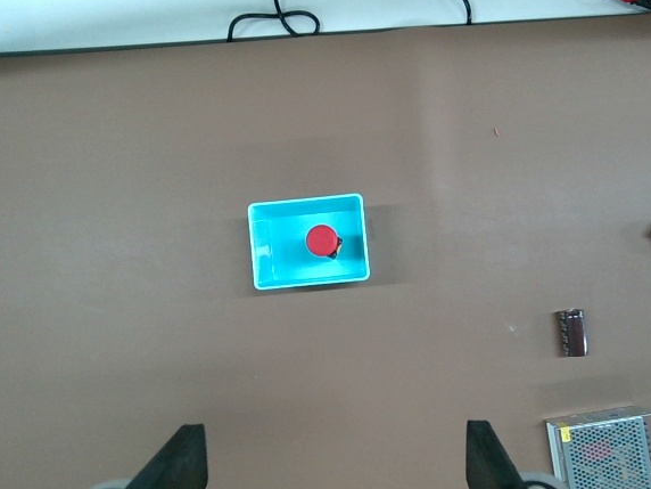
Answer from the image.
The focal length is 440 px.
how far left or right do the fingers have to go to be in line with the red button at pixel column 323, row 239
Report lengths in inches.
1.7 in to the left

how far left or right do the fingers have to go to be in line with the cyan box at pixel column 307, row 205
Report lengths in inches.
2.6 in to the left

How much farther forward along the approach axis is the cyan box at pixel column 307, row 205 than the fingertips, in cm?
41.8 cm

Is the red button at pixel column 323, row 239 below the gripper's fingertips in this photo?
no

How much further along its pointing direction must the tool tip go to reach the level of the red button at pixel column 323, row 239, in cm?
37.5 cm

